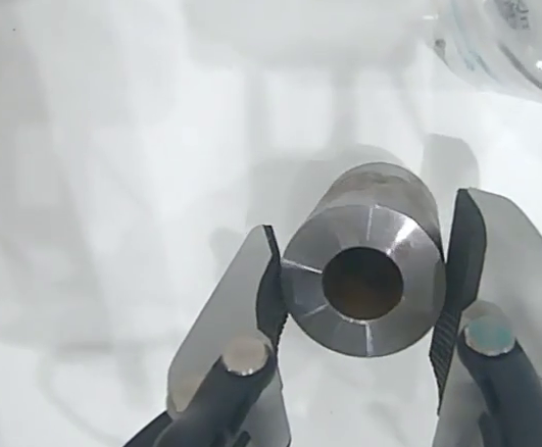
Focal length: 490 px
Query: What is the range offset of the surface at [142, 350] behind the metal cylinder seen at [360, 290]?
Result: 10 centimeters
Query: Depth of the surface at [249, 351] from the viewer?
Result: 8 centimeters
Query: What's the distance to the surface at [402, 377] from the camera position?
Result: 17 centimeters
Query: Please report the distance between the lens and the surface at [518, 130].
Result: 13 centimeters
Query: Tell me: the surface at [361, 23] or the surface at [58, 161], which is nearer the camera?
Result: the surface at [361, 23]
